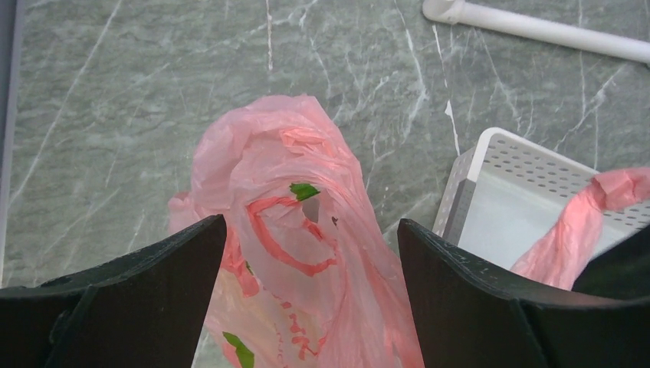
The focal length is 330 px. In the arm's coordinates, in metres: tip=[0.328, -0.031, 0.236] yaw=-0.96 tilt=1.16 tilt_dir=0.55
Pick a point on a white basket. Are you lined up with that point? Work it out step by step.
White basket: pixel (513, 183)
Going straight down, the gripper lands at: (291, 254)
Error right in the picture ~ 0.271 m
Error up in the picture ~ 0.091 m
Picture right, in the arm's axes = (cos(yaw), sin(yaw)) = (cos(-0.96), sin(-0.96)) = (0.574, -0.819)
Picture up, in the arm's axes = (-sin(yaw), cos(yaw)) = (0.819, 0.574)
Move = error right * picture right + error up * picture up = 0.271 * (0.574, -0.819) + 0.091 * (0.819, 0.574) = (0.230, -0.170) m
Target = tip + move = (0.328, -0.031) + (0.230, -0.170) = (0.558, -0.201) m
Distance to move = sqrt(0.230**2 + (-0.170)**2) = 0.286 m
Lined up (within 0.02 m)? 0.286 >= 0.02, so no
